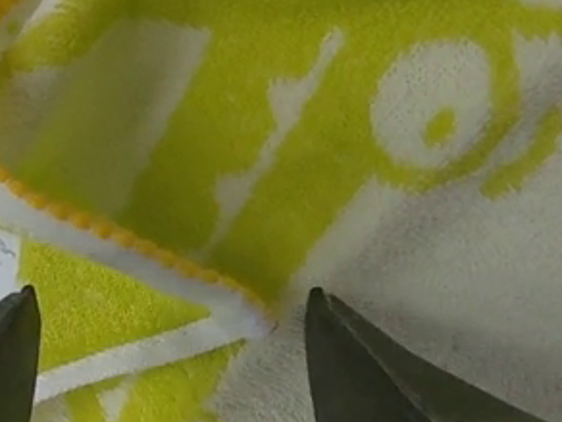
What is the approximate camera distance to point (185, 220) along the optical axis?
0.16 meters

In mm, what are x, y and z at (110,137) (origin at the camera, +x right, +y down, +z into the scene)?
(-38, -16, 164)

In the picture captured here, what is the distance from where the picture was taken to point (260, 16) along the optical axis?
0.491 ft

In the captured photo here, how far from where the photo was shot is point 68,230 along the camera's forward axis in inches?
5.82

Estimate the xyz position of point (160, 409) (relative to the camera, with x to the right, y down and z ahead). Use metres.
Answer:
(-0.028, 0.046, 0.171)

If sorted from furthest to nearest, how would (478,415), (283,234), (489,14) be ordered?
1. (283,234)
2. (489,14)
3. (478,415)

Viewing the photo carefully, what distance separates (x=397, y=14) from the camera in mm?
141

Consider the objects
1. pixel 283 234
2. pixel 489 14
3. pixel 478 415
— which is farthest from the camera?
pixel 283 234

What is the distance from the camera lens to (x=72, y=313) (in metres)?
0.18

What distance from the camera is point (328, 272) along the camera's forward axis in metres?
0.15

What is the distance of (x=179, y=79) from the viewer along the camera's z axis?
16.0 centimetres

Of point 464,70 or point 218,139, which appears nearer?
point 464,70

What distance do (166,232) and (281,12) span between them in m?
0.05

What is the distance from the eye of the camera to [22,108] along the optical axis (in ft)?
0.52

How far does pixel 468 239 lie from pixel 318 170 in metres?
0.03

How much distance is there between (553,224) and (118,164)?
8.8 centimetres

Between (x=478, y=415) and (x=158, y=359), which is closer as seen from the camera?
(x=478, y=415)

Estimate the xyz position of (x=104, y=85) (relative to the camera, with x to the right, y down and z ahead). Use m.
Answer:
(-0.039, -0.027, 0.161)

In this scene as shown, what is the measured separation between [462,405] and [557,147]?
5.9 cm

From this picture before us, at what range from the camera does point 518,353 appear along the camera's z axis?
145 mm

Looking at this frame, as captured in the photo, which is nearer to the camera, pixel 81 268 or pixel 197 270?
pixel 197 270

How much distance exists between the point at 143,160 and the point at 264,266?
36 millimetres
